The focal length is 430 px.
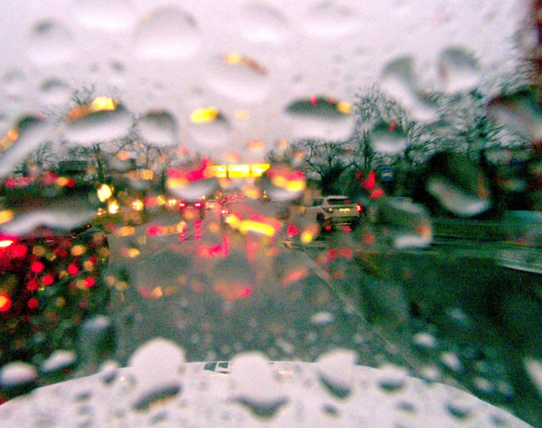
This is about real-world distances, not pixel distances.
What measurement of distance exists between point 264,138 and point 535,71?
6696 cm

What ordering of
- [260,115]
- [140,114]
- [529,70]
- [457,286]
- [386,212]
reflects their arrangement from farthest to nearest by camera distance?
[260,115]
[140,114]
[386,212]
[457,286]
[529,70]

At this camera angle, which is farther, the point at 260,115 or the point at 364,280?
the point at 260,115

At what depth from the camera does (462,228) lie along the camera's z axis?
17022mm

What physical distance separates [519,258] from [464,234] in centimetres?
1009

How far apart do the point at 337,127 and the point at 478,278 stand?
4121 cm

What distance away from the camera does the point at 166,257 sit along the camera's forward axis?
11018 millimetres

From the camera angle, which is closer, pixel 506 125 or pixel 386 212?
pixel 506 125

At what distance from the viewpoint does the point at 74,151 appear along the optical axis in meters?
29.9

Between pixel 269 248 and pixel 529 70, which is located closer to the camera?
pixel 529 70

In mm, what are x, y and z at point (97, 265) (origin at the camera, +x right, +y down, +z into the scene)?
(-3291, 953, 7858)

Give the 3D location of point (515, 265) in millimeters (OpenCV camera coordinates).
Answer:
(3402, 703, 6436)

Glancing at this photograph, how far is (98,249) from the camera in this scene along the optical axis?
798 cm

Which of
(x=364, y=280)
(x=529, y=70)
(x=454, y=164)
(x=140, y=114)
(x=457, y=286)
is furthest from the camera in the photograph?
(x=140, y=114)

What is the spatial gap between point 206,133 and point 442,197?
160 ft

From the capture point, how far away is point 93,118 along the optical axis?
3084 cm

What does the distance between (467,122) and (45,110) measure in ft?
99.1

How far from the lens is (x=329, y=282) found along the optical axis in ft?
26.2

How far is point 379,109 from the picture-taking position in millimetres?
39821

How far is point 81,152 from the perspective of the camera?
36.2m

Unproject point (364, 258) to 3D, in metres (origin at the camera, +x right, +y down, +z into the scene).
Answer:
(2.18, 1.01, 10.50)

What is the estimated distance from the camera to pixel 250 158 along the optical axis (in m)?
72.5

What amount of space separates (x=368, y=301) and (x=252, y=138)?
220 ft
